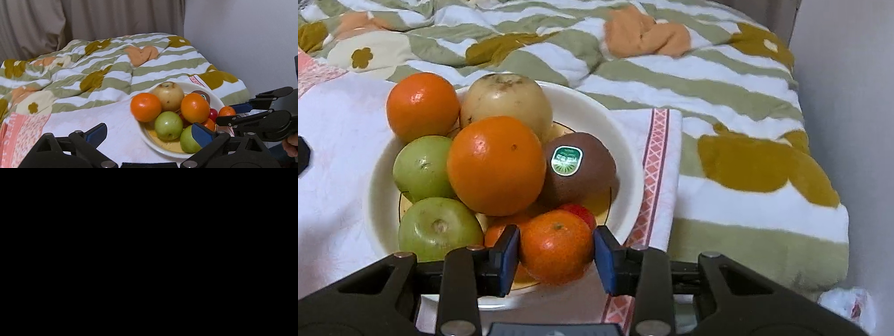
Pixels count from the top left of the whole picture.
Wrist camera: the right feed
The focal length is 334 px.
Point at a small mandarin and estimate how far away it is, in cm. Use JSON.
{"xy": [556, 248], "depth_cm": 12.9}
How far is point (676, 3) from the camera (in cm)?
94.4
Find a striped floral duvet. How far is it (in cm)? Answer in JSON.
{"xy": [684, 59], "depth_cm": 71.0}
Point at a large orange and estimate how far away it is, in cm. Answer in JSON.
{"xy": [496, 165], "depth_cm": 17.8}
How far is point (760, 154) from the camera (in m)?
0.39
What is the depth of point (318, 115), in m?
0.33
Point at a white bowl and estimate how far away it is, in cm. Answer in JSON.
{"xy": [626, 177], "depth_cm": 22.6}
